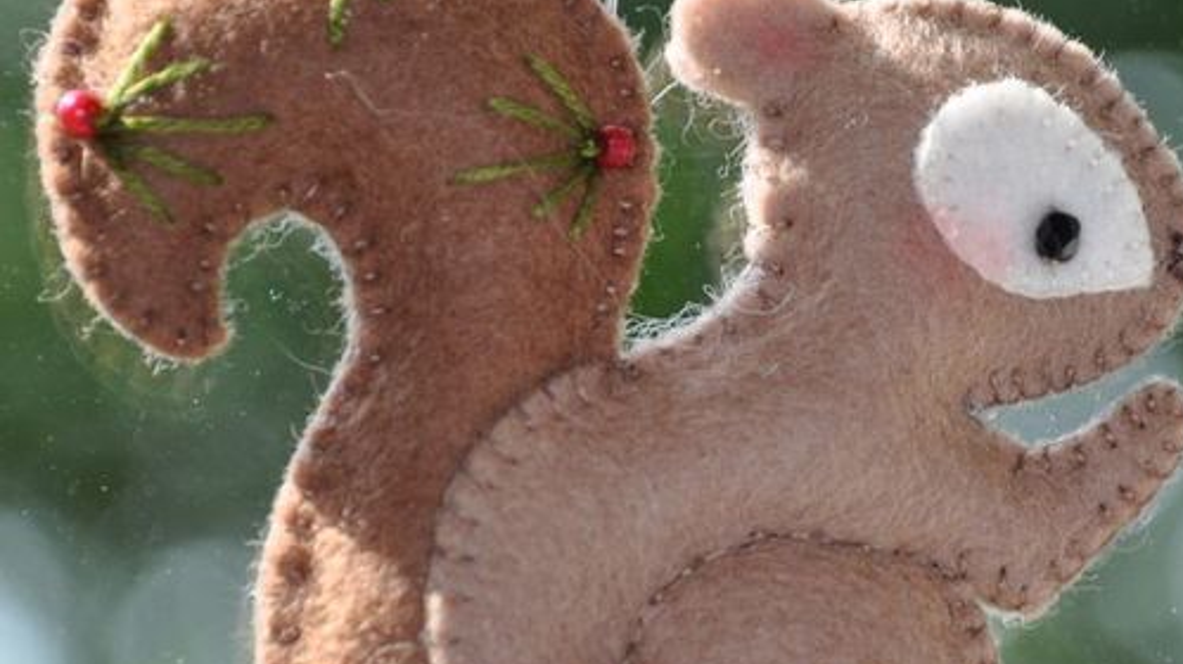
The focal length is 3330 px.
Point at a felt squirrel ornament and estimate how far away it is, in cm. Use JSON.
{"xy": [672, 494], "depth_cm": 26.4}
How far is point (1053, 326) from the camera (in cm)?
27.4
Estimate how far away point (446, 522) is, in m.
0.260
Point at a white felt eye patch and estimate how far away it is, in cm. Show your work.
Location: (1032, 193)
Edge pixels: (935, 115), (1148, 285)
Size in the image = √((1148 - 935)² + (285 - 115)²) = 273 px
True size ≈ 2.2 cm
Depth = focal length × true size / size in the image = 3330 × 2.2 / 273 = 26.8 cm
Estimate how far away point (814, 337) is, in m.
0.268
